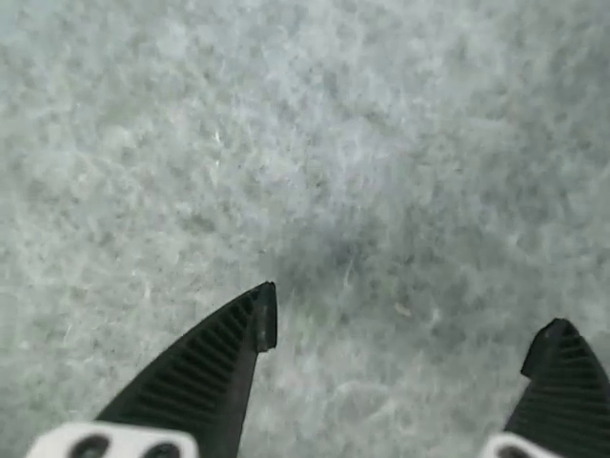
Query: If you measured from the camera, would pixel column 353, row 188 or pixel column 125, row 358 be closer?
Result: It's pixel column 353, row 188.
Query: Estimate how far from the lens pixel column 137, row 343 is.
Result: Close to 13.5 centimeters.
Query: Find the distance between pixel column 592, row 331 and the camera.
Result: Looks like 13.1 centimeters.
